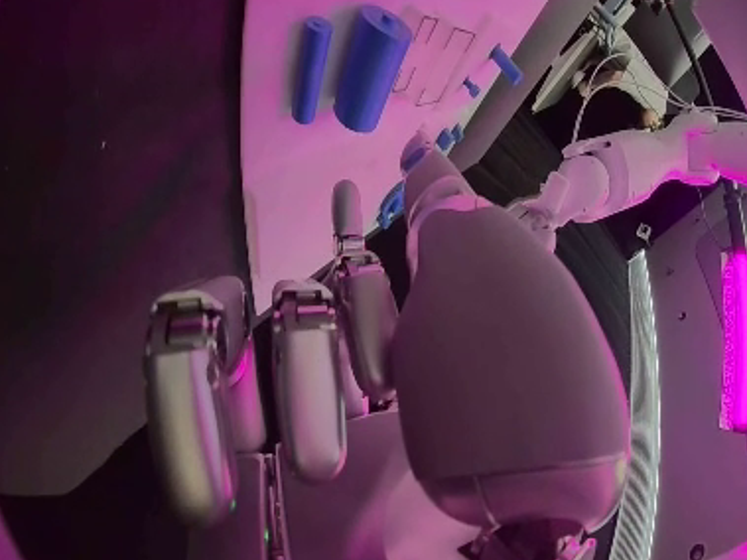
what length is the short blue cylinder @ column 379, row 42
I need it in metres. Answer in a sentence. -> Tip to tip, the short blue cylinder @ column 379, row 42 measures about 0.058 m.
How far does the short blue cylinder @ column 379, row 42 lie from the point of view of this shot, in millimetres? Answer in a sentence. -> The short blue cylinder @ column 379, row 42 has a depth from the camera of 118 mm.
